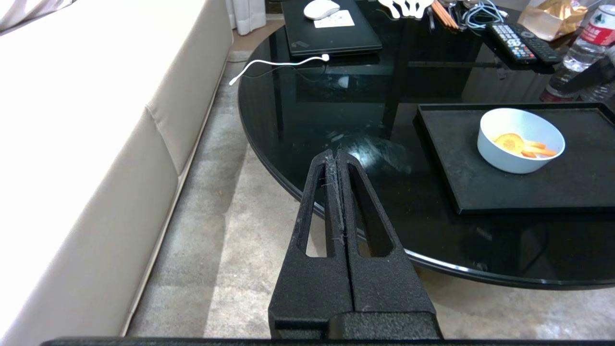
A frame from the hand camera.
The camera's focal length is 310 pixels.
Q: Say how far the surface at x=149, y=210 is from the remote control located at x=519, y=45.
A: 97 cm.
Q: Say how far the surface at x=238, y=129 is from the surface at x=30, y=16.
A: 73 cm.
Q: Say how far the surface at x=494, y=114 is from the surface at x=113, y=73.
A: 84 cm.
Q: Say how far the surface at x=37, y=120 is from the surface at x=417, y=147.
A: 75 cm.
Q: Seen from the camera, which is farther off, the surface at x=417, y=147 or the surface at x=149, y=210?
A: The surface at x=149, y=210.
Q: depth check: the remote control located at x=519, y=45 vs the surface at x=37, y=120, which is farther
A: The remote control located at x=519, y=45.
